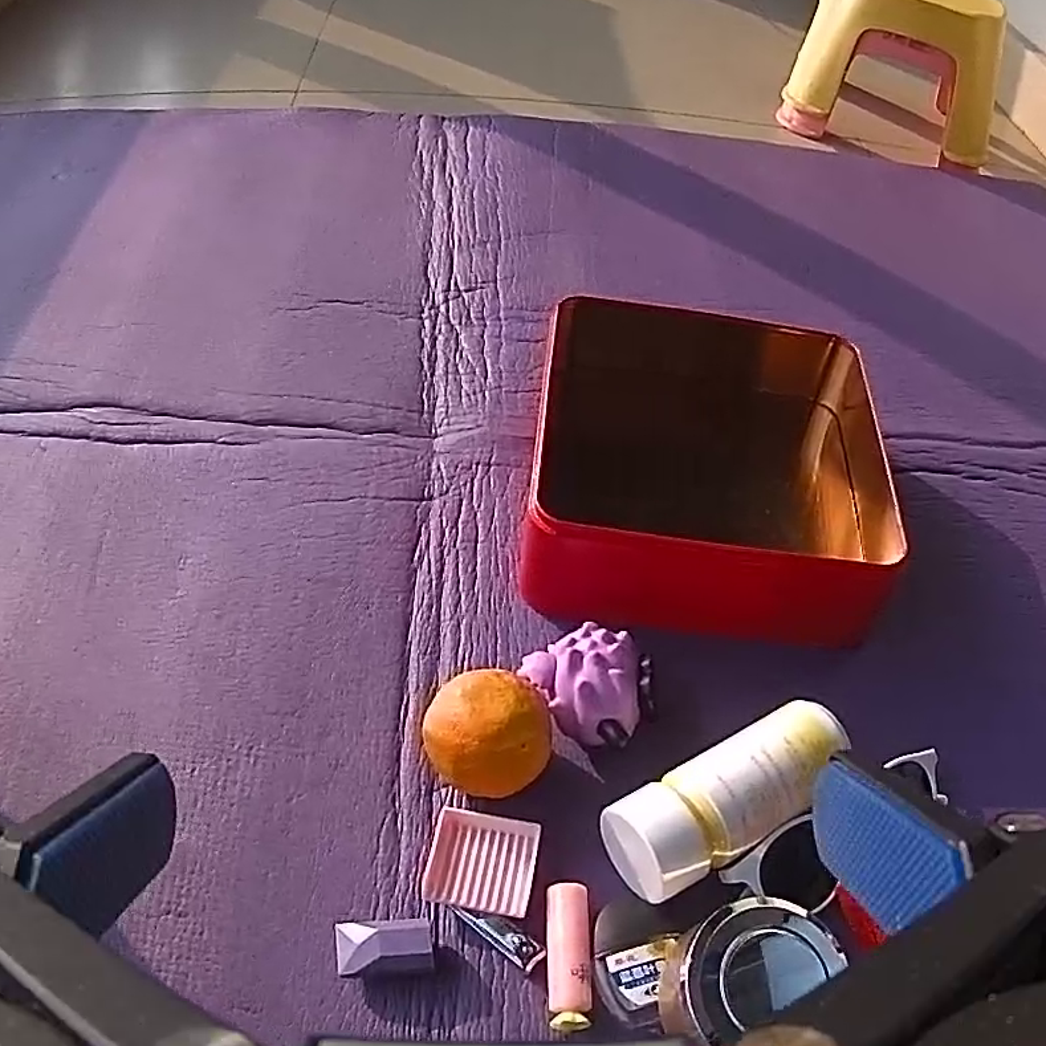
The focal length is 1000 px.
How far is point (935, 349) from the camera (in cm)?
69.1
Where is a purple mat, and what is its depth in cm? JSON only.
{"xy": [112, 504], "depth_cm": 52.5}
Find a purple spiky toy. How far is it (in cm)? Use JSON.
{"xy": [591, 690], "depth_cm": 42.2}
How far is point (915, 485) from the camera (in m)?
0.587
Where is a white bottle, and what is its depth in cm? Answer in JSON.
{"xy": [721, 796], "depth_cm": 38.5}
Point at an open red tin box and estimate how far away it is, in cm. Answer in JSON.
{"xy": [708, 570], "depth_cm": 45.2}
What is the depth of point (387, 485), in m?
0.550
